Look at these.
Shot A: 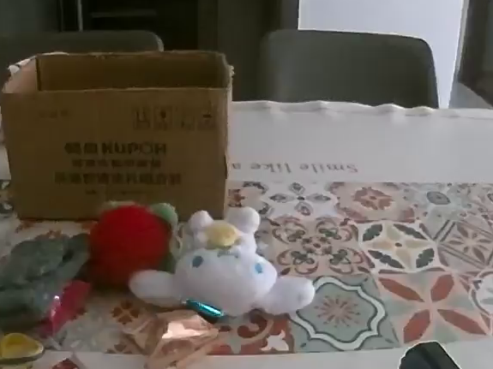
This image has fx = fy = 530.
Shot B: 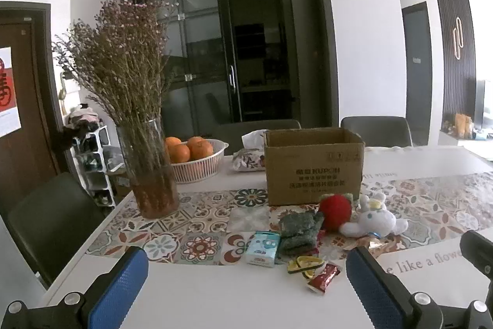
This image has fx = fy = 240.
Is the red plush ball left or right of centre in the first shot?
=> Left.
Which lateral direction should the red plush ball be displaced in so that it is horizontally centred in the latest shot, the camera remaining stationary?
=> Left.
